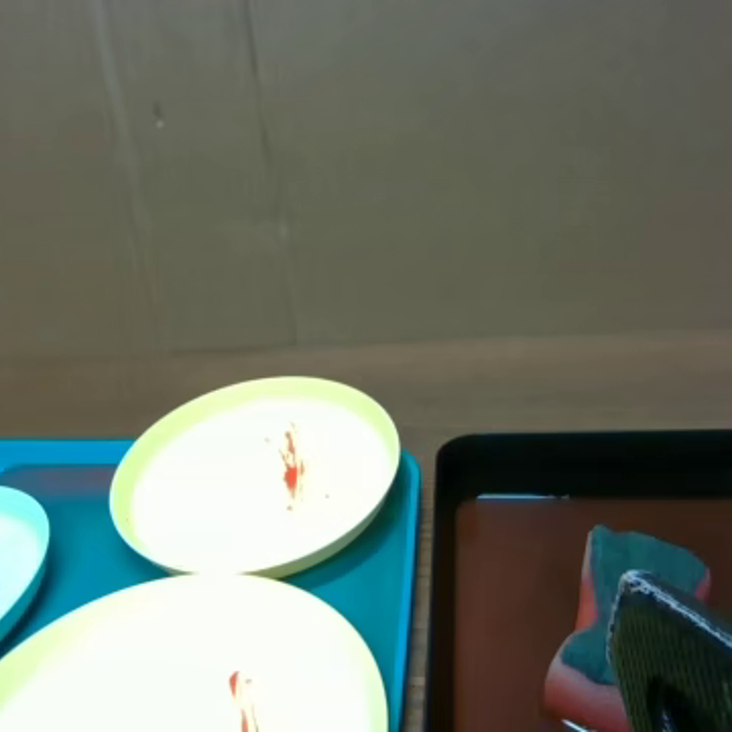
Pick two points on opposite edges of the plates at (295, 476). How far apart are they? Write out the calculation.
Actual size ≈ 18.3 cm
Endpoints: (114, 476), (395, 476)
Size in pixels = 395 - 114 = 281 px
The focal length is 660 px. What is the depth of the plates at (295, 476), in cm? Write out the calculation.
Depth = focal length * actual size / size in pixels = 660 * 18.3 / 281 = 43.0 cm
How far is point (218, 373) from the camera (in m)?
0.633
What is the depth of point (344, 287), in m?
0.625
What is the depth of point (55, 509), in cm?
46.1
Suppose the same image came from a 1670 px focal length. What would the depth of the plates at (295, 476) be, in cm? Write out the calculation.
Depth = focal length * actual size / size in pixels = 1670 * 18.3 / 281 = 108.8 cm
